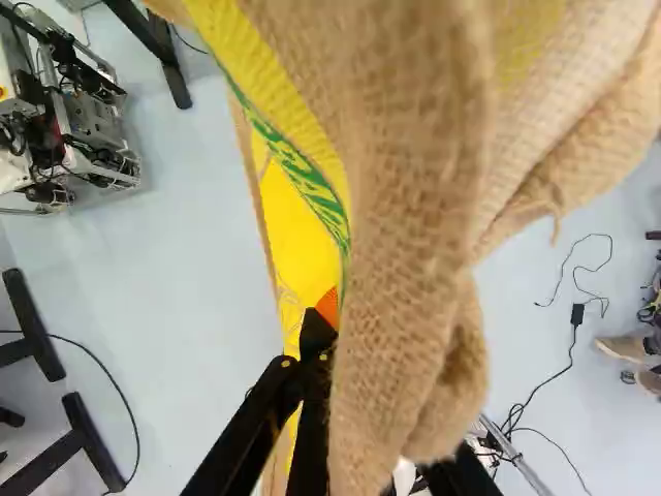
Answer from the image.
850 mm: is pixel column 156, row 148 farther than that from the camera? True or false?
true

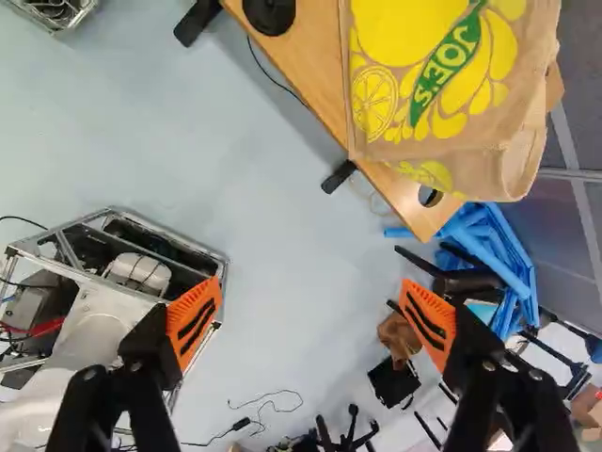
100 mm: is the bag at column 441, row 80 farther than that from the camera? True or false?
true

